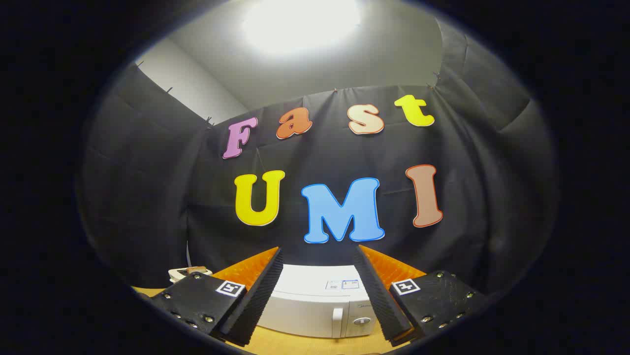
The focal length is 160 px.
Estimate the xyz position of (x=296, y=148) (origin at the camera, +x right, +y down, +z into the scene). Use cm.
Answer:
(-11.8, -20.0, 77.9)

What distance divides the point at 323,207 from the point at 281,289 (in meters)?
0.397

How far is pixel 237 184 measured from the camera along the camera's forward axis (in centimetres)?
78.3

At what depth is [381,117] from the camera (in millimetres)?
736

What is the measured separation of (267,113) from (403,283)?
112.5 cm

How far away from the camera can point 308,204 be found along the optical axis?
0.666m

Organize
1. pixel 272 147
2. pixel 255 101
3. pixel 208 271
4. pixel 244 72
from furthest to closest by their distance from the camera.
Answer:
pixel 255 101
pixel 244 72
pixel 272 147
pixel 208 271

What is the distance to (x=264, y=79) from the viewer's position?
159.5 cm

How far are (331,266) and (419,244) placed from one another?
0.368 metres

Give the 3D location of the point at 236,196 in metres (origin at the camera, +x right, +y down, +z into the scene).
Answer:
(-0.437, 0.076, 0.761)

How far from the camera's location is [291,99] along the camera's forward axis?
941 millimetres

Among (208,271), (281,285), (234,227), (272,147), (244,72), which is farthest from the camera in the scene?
(244,72)

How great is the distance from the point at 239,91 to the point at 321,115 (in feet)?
5.909

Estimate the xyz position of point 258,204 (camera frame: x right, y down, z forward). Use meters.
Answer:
(-0.290, 0.114, 0.722)

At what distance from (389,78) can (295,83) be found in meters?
1.281

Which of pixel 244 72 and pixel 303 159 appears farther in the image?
pixel 244 72

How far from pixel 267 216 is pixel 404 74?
2.441 metres

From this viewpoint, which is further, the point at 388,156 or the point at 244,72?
the point at 244,72

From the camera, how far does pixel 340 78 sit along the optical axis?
1.653 meters

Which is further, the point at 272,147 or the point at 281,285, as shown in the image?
the point at 272,147

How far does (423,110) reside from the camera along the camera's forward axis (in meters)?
0.691

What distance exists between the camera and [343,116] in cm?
78.5

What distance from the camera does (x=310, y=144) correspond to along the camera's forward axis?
76.6 cm
